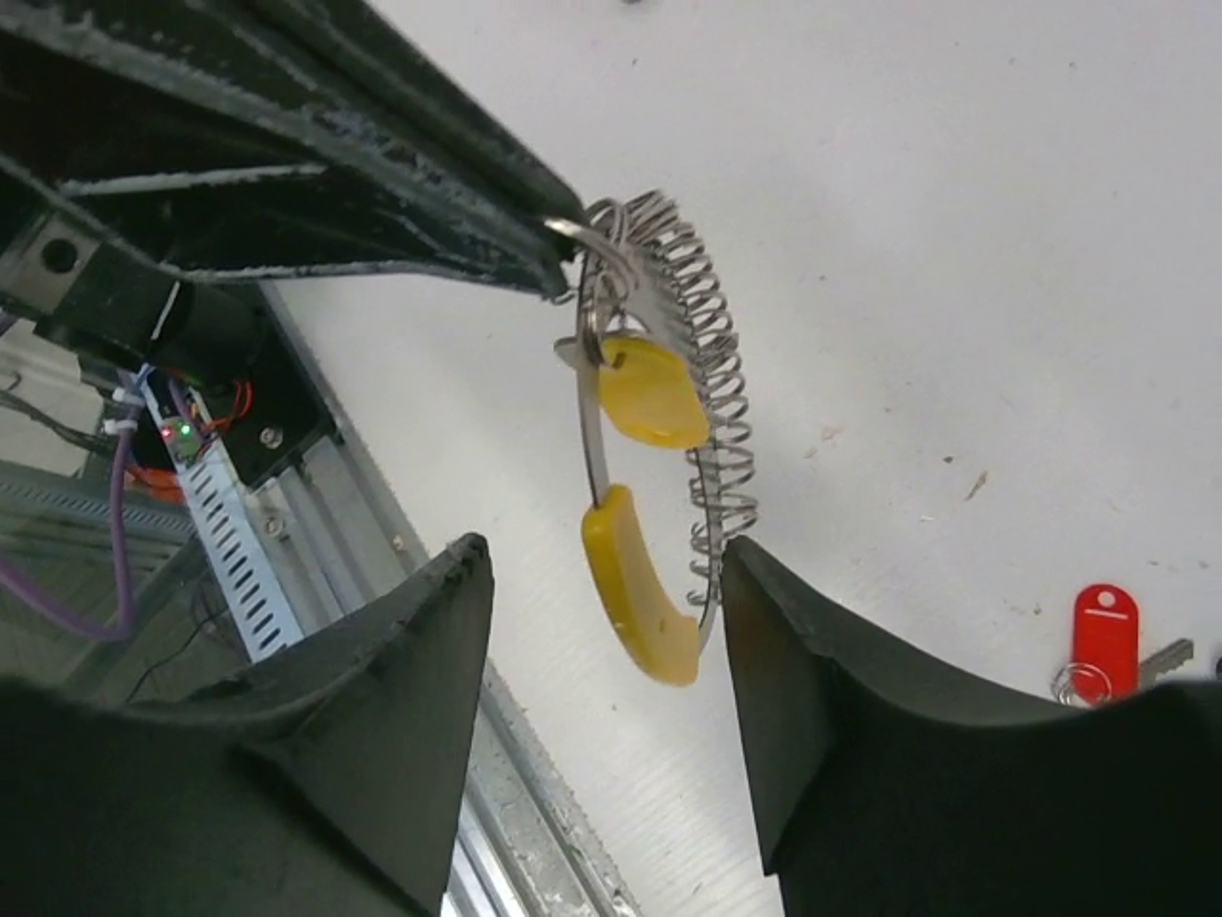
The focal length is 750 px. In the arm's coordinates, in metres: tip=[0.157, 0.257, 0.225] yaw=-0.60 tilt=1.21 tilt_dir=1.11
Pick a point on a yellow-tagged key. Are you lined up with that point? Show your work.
Yellow-tagged key: pixel (648, 394)
Going straight down, the gripper lands at: (606, 551)
Gap right in the picture ≈ 0.015 m
Gap up in the picture ≈ 0.025 m
Picture right, in the arm's axes = (cos(yaw), sin(yaw)) = (cos(-0.60), sin(-0.60)) = (0.825, -0.565)
Picture up, in the arm's axes = (-sin(yaw), cos(yaw)) = (0.565, 0.825)
Move = gap right · picture right + gap up · picture up = 0.015 · (0.825, -0.565) + 0.025 · (0.565, 0.825) = (0.026, 0.012) m
Target = tip + move = (0.157, 0.257) + (0.026, 0.012) = (0.183, 0.269) m
Length of the move = √(0.026² + 0.012²) = 0.029 m
Lined up (within 0.02 m)? 0.029 ≥ 0.02, so no
